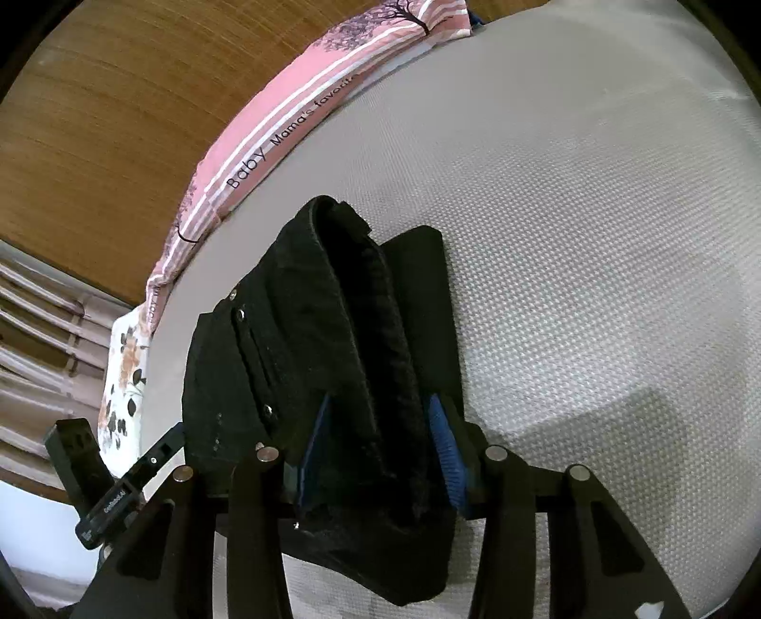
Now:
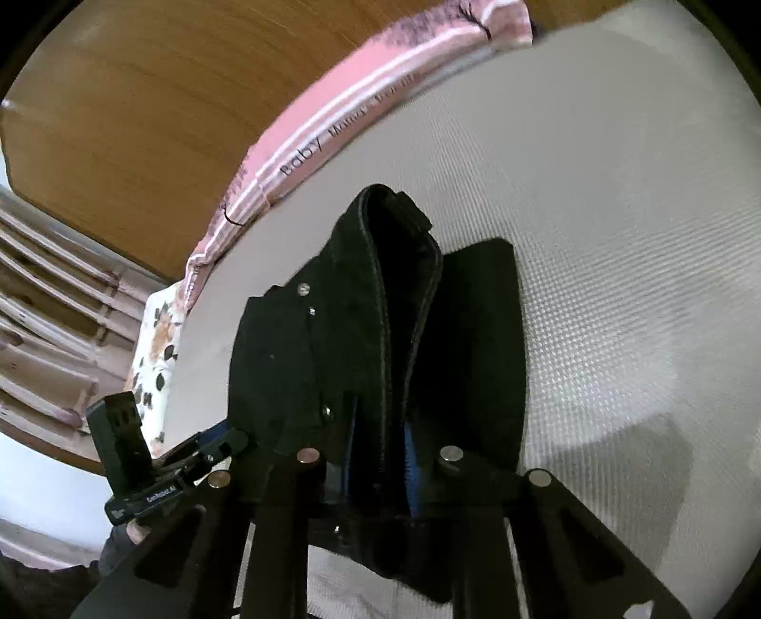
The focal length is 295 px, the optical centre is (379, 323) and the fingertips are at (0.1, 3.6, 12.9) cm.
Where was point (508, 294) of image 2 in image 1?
[441, 282]
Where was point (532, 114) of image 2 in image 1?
[465, 103]
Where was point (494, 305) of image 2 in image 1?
[423, 294]
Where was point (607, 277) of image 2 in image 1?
[541, 255]
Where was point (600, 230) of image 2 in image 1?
[532, 208]
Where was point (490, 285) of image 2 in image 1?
[417, 275]
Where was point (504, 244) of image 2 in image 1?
[431, 232]
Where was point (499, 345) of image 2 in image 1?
[431, 334]
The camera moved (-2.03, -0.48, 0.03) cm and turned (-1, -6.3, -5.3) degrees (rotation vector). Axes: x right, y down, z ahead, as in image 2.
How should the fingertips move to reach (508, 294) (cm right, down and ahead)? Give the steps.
Same point in image 1: (441, 282)
Lens distortion: too large to triangulate
Depth by eye ≈ 15.0 cm
Right of the camera ≈ 7.1 cm
Down from the camera ≈ -1.6 cm
Offset = (right, down, depth) − fingertips = (7.1, -1.6, 15.0) − (0.1, 3.6, 12.9) = (7.0, -5.2, 2.1) cm
Would closing now pinch that exact spot? no
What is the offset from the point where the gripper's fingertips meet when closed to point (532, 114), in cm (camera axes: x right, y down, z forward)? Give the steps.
Same point in image 1: (465, 103)
Lens distortion: too large to triangulate
Depth by eye ≈ 18.5 cm
Right of the camera ≈ 13.6 cm
Down from the camera ≈ -18.6 cm
Offset = (right, down, depth) − fingertips = (13.6, -18.6, 18.5) − (0.1, 3.6, 12.9) = (13.5, -22.2, 5.6) cm
Would closing now pinch that exact spot? no
